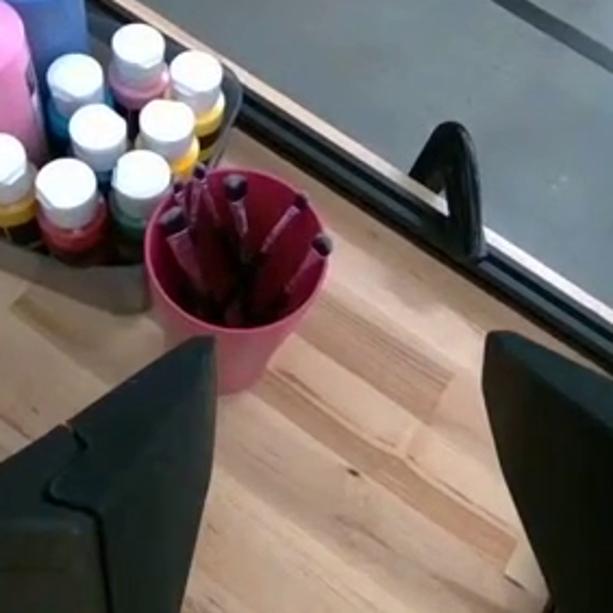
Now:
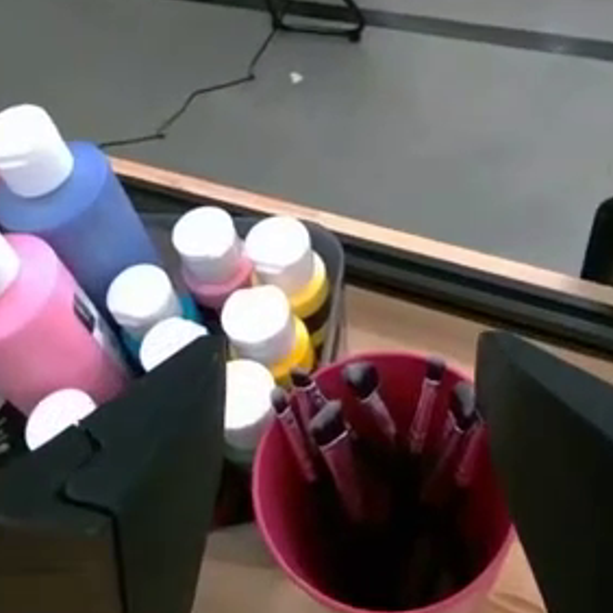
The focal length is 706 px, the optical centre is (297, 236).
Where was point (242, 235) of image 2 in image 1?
[169, 58]
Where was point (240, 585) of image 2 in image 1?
[90, 321]
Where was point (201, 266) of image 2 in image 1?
[128, 71]
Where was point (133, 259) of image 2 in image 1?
[75, 48]
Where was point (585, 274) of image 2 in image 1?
[411, 173]
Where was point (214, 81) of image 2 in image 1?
out of view
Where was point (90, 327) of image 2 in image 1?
[31, 91]
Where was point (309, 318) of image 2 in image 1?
[203, 137]
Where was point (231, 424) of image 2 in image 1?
[132, 195]
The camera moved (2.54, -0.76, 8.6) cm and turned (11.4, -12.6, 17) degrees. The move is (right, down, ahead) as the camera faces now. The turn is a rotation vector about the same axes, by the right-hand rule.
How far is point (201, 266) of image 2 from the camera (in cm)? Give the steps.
Same point in image 1: (128, 71)
Lens distortion: small
Without the rotation = (128, 71) rotated by (-11.4, 12.6, -17) degrees = (268, 247)
Shift in x = 268 − 201 = 67 px
Pixels from centre = 268 − 297 = -29 px
Depth = (focal length × move right − pixels from centre × move ahead) ÷ shift = (706 × 2.54 − (-29) × 8.6) ÷ 67 = (1793.24 − (-249.4)) ÷ 67 = 2042.64 ÷ 67 = 30.5 cm
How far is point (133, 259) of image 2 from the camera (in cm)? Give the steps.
Same point in image 1: (75, 48)
Lens distortion: small
Without the rotation = (75, 48) rotated by (-11.4, 12.6, -17) degrees = (217, 242)
Shift in x = 217 − 133 = 84 px
Pixels from centre = 217 − 297 = -80 px
Depth = (focal length × move right − pixels from centre × move ahead) ÷ shift = (706 × 2.54 − (-80) × 8.6) ÷ 84 = (1793.24 − (-688)) ÷ 84 = 2481.24 ÷ 84 = 29.5 cm
